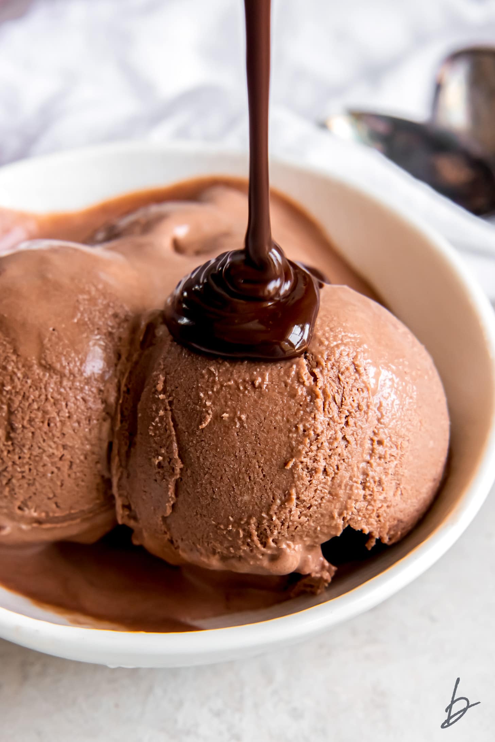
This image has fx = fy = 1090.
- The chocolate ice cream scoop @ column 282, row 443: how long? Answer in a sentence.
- The longest measurement of the chocolate ice cream scoop @ column 282, row 443 is around 5.6 centimeters.
